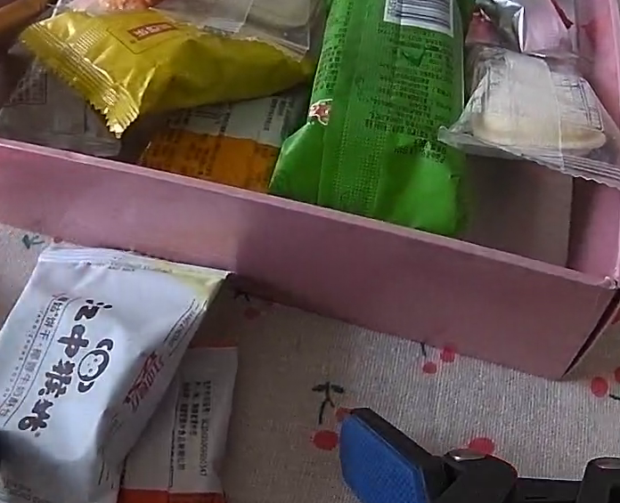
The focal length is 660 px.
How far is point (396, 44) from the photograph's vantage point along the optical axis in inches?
7.25

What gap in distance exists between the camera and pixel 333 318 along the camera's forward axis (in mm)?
184

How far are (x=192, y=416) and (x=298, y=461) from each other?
29 millimetres

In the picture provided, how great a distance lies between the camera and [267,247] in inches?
6.57

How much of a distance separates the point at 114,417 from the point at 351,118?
93 mm

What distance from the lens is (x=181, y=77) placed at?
187 mm

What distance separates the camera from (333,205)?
17.5 cm

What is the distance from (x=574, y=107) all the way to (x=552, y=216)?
0.046 m

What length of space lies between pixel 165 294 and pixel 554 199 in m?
0.126

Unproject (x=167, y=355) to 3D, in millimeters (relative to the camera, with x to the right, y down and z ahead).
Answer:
(-34, 25, 156)

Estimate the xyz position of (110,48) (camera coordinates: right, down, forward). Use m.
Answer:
(-0.058, -0.061, 0.187)

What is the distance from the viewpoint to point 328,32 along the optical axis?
0.634 feet

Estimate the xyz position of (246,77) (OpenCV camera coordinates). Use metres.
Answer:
(-0.019, -0.055, 0.205)

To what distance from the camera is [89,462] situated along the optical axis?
13.5 cm

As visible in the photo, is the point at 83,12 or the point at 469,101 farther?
the point at 83,12

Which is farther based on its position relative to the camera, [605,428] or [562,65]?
[562,65]

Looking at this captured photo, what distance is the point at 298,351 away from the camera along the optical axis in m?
0.180

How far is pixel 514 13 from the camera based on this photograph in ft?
0.686

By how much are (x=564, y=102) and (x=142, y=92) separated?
0.115m

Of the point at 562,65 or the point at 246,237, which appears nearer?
the point at 246,237

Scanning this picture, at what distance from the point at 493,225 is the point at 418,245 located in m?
0.064
